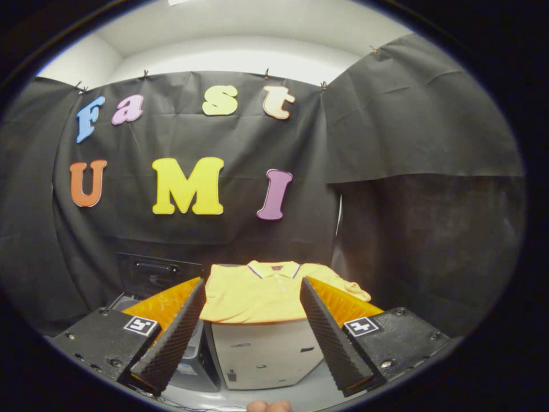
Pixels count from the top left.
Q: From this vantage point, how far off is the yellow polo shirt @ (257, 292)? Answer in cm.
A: 41.7 centimeters
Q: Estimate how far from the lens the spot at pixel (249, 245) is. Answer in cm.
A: 93.1 centimeters
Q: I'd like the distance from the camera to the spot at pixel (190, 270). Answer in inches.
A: 21.9 inches
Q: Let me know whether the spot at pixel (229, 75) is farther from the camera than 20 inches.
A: yes
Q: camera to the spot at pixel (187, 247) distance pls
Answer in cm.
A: 83.7 centimeters
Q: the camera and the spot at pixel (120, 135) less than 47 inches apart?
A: yes
